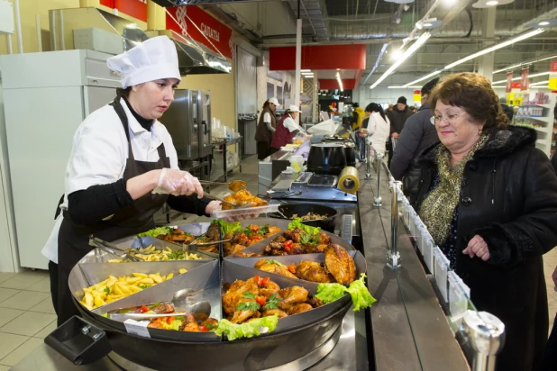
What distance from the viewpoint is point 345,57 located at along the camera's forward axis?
13727 millimetres

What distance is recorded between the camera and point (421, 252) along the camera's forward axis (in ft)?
4.50

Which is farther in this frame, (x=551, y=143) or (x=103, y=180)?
(x=551, y=143)

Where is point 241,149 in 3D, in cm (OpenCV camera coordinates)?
(-129, -129, 1440)

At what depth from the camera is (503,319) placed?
1.91m

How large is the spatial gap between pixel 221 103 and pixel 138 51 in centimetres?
933

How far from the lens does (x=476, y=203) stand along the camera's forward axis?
6.28 ft

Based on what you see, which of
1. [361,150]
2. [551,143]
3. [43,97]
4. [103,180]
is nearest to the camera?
[103,180]

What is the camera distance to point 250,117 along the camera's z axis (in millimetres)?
13273

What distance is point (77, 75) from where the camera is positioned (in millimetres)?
3998

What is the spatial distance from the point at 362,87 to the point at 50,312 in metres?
38.6

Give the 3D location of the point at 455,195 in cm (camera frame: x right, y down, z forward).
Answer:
(87, 5, 201)

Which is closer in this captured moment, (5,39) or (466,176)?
(466,176)

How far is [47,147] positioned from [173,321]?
3.80 m

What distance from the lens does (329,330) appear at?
1.19m

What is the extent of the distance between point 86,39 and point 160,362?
4.23m

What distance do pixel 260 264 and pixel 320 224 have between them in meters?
0.65

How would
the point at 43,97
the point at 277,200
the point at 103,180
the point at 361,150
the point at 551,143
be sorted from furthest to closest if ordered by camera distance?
the point at 551,143 → the point at 361,150 → the point at 43,97 → the point at 277,200 → the point at 103,180

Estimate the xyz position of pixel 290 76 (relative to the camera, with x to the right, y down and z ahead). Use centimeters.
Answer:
(64, -574, 2159)

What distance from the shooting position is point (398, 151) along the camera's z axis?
4320 millimetres

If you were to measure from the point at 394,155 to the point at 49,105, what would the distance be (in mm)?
3599

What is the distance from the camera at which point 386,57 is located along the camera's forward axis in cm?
2005

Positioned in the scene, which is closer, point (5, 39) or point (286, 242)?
point (286, 242)
